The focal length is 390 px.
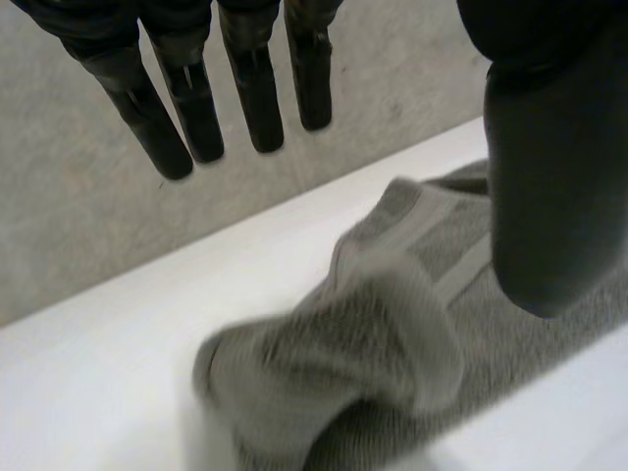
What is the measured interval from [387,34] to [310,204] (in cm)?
32.6

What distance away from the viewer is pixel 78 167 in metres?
0.520

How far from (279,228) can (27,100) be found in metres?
0.357

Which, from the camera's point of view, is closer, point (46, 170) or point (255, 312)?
point (255, 312)

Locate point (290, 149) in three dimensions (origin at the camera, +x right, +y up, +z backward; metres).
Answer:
(-0.039, 0.146, -0.632)

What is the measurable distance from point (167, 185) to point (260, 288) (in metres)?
0.265

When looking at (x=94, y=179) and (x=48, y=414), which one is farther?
(x=94, y=179)

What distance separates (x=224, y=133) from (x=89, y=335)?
0.331 metres

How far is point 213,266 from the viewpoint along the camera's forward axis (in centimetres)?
49.8

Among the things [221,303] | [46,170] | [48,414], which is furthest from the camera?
[46,170]

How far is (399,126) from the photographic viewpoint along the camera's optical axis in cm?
70.3

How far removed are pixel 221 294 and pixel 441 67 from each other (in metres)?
0.582

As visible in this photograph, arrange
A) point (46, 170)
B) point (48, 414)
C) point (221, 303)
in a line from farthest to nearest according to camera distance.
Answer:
1. point (46, 170)
2. point (221, 303)
3. point (48, 414)

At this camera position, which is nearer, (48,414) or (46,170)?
(48,414)

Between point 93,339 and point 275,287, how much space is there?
8.20 inches

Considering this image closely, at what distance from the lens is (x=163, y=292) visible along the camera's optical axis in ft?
1.558

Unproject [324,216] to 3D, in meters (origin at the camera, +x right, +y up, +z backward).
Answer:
(0.013, 0.031, -0.532)

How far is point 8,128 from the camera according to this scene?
481 millimetres

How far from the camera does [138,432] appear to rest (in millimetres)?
270

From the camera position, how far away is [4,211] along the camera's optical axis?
0.499m

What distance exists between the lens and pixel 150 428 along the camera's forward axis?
27.2 centimetres

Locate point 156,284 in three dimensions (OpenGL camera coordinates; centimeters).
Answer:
(-20.7, -5.9, -50.2)

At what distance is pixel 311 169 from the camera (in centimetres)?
65.4
